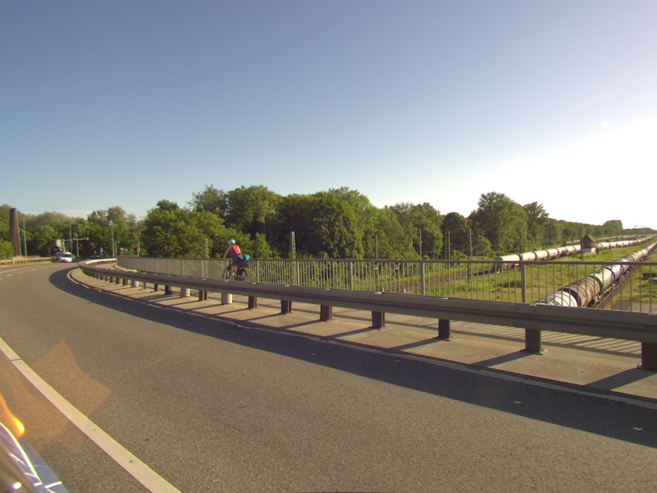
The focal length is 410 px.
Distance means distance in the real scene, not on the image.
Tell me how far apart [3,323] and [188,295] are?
15.5 feet

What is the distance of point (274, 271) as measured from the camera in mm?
13933

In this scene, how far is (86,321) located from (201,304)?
2.75 meters

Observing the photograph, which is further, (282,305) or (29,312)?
(29,312)

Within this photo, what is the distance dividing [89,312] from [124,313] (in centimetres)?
96

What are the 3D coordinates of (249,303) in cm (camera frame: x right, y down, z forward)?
(-192, 135, 999)

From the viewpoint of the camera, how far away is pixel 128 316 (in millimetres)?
10201

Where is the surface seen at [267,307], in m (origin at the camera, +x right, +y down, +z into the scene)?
(-1.54, 1.49, 10.32)

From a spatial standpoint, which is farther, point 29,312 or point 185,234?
point 185,234

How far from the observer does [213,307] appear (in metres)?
10.9

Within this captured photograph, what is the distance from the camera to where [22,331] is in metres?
8.51

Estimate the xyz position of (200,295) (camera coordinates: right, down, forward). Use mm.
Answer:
(-4260, 1567, 13771)

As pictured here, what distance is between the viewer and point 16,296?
16437 millimetres

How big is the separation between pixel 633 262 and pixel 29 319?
1286cm

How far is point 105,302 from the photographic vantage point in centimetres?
1371

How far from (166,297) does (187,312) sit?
327cm

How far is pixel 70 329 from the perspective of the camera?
8547 mm

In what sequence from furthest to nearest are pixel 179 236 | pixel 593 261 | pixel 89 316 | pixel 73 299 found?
1. pixel 179 236
2. pixel 73 299
3. pixel 89 316
4. pixel 593 261

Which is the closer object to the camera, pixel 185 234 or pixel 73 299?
pixel 73 299

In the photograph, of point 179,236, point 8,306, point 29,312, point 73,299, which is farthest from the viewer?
point 179,236

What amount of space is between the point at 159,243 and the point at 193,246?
5.62 metres

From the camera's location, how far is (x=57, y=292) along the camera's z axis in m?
17.9

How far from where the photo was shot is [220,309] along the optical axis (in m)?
10.4
